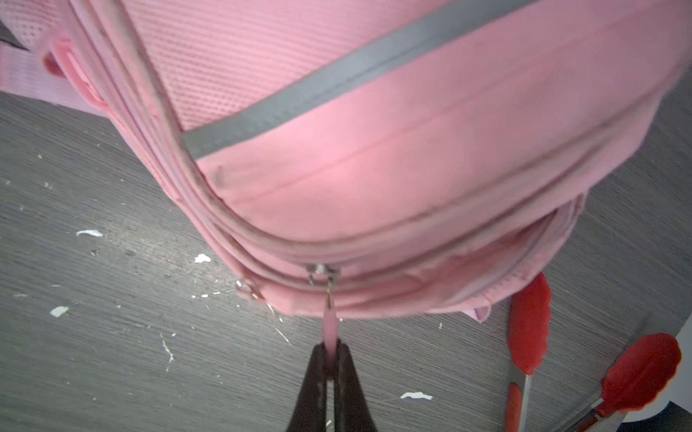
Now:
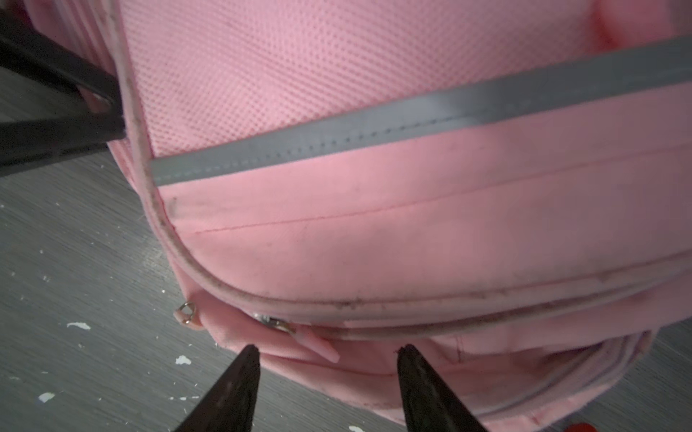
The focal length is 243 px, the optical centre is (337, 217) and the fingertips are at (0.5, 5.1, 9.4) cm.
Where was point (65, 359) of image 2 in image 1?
[78, 270]
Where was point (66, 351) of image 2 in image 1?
[78, 261]
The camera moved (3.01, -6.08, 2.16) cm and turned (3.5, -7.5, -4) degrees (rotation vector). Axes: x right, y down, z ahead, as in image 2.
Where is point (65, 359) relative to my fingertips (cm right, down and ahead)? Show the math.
In image 1: (78, 270)
Lens distortion: small
Without the rotation = (78, 270) rotated by (-3.5, 7.5, 4) degrees = (132, 263)
Disparity in y = 263 - 359 = -96 px
Pixels from centre = 263 - 217 = 46 px
Depth = (focal length × move down - pixels from centre × move ahead) / disparity = (243 × (-6.08) - 46 × 2.16) / (-96) = (-1477.44 - 99.36) / (-96) = -1576.8 / (-96) = 16.4 cm
Right of the camera ≈ -18.4 cm
Down from the camera ≈ 9.0 cm
Offset = (right, down, depth) - fingertips = (-18.4, 9.0, 16.4) - (0.5, 5.1, 9.4) = (-18.9, 3.9, 7.0) cm
Between the fingers? no
